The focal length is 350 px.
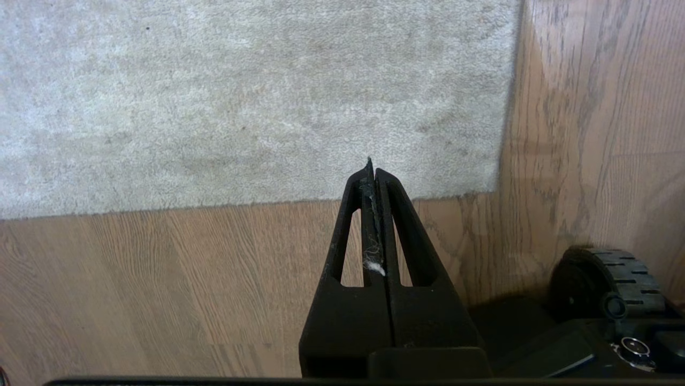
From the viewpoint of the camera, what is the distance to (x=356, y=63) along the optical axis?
0.415 meters

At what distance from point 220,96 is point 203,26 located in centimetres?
8.0

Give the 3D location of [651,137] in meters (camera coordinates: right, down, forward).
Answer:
(0.405, -0.085, 0.449)

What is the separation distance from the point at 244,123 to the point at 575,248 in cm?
52.2

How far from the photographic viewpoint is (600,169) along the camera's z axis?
0.471 m

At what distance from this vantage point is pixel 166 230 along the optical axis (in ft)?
1.775

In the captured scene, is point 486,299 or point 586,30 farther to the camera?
point 486,299

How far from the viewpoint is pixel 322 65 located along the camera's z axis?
417 mm

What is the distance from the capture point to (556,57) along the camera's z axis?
1.351 ft

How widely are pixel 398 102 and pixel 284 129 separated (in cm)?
15.1

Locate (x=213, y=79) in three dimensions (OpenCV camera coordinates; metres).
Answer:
(-0.162, -0.153, 0.428)

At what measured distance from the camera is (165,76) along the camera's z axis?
429mm

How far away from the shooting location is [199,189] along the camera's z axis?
49.5 cm

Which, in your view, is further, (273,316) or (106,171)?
(273,316)

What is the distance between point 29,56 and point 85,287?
39.5 cm

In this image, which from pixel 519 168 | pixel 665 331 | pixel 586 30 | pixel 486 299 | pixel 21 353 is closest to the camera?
pixel 665 331

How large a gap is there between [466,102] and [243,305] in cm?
47.9

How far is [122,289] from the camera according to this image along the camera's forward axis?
0.612 metres

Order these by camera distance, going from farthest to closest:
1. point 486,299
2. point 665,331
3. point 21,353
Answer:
point 21,353
point 486,299
point 665,331

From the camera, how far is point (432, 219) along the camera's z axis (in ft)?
1.691

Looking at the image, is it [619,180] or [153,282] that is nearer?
[619,180]

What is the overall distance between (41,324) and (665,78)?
107.7 cm

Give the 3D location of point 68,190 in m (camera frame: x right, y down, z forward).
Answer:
(-0.415, -0.017, 0.516)
